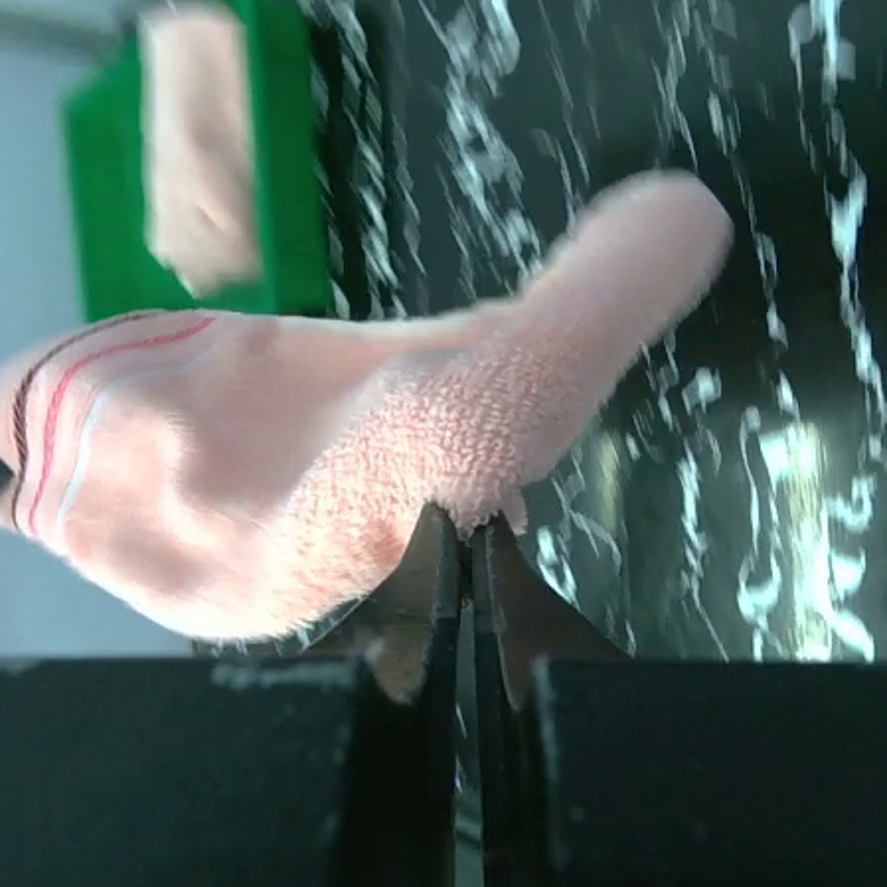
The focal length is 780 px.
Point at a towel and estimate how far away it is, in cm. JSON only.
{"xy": [194, 50], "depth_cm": 53.9}
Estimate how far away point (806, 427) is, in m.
0.357
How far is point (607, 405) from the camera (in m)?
0.434
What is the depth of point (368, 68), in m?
0.537
